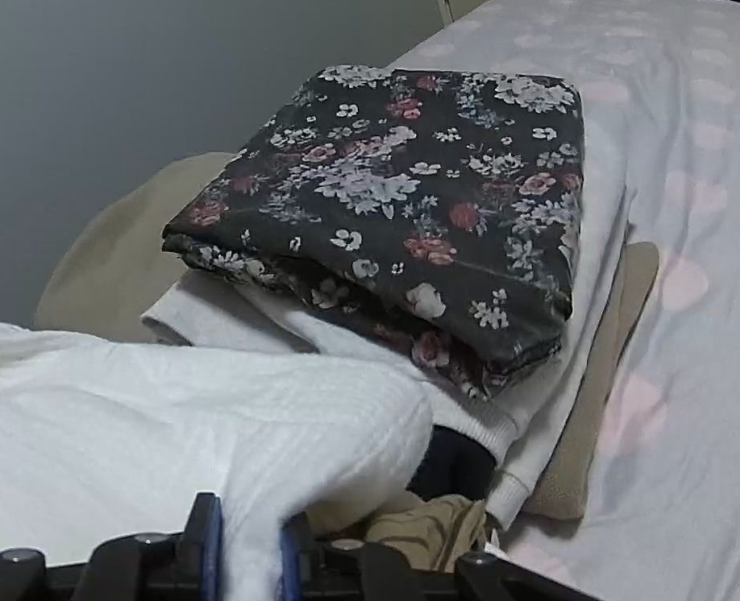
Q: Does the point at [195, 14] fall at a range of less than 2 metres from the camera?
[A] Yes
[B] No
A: [A]
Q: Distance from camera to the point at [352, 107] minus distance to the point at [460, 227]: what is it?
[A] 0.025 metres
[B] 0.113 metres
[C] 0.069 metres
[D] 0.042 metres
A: [B]
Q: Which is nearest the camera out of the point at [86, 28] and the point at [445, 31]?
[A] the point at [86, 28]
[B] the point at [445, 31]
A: [B]
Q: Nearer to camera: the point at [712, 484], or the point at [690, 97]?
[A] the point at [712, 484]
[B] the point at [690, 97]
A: [A]
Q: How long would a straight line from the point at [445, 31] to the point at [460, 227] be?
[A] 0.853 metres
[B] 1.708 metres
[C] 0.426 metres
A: [A]
